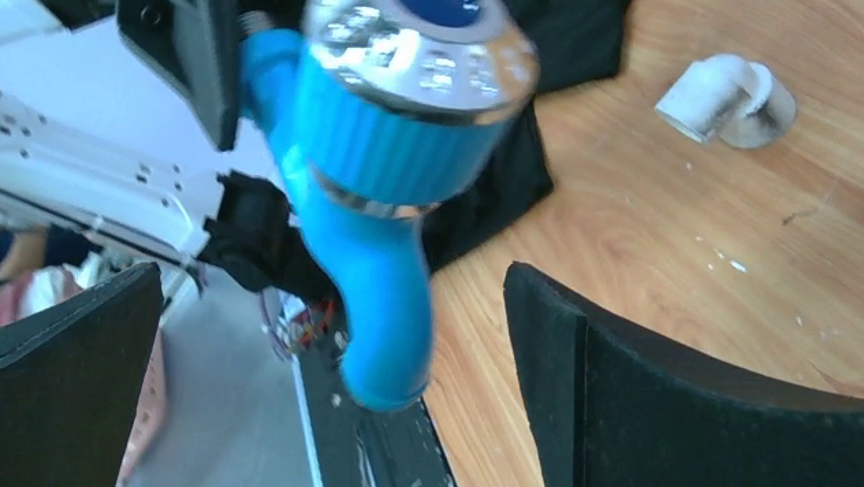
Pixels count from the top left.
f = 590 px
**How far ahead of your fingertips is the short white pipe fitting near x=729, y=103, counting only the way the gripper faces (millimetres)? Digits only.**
142

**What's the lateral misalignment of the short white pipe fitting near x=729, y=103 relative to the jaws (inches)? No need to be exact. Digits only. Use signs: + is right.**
7

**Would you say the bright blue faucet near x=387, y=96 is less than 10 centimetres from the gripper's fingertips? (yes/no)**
yes

